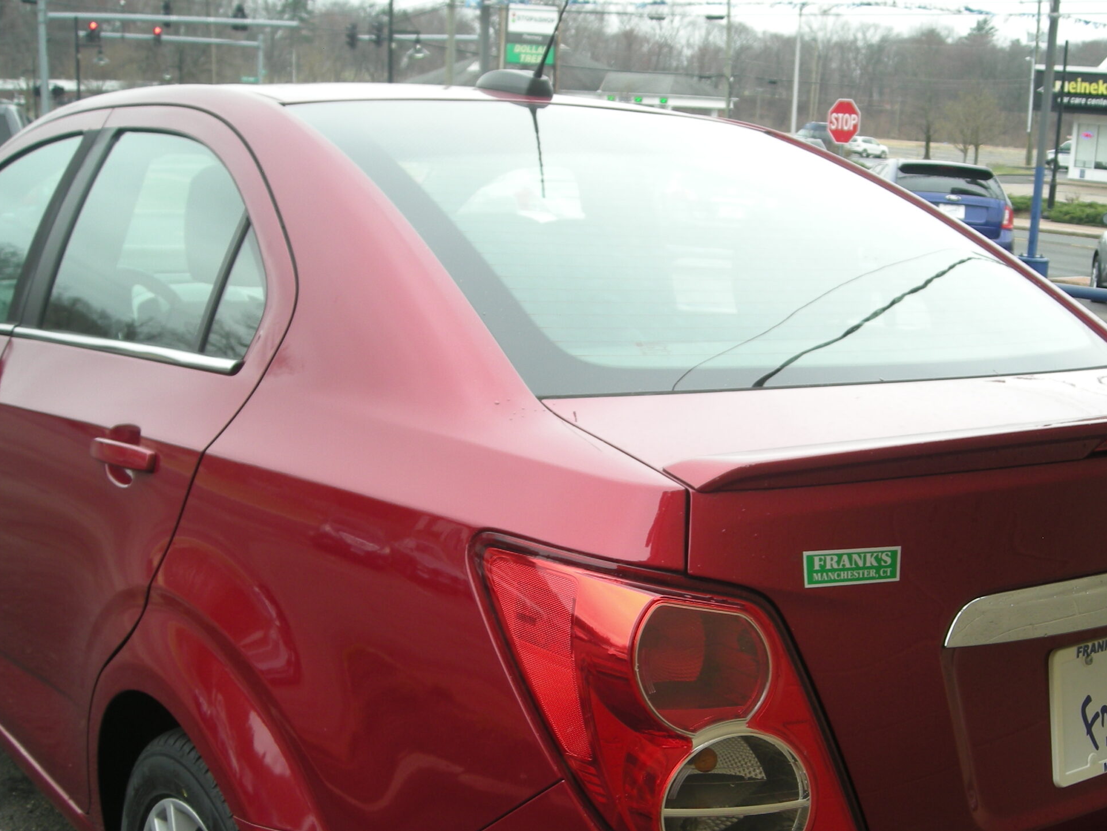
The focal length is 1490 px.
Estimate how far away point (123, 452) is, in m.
1.972
